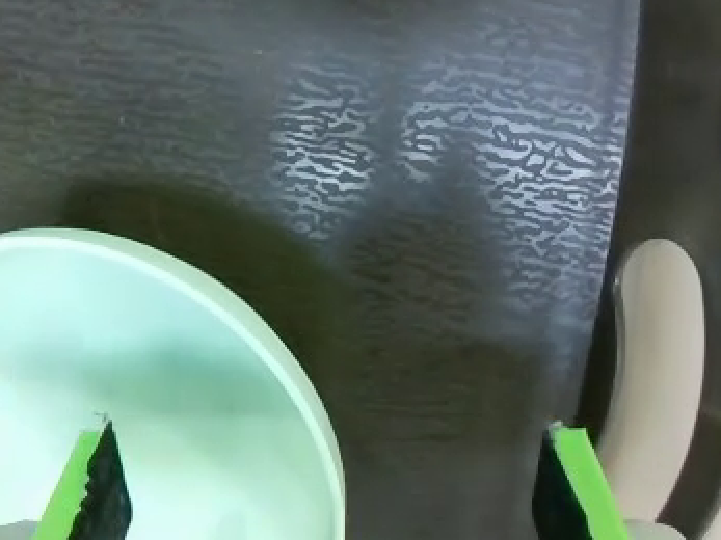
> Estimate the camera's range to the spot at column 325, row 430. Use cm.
~13.5 centimeters
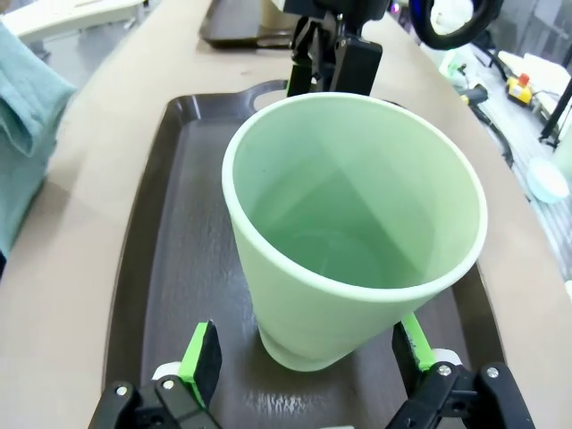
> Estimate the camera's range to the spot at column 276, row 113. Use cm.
~10.8 centimeters
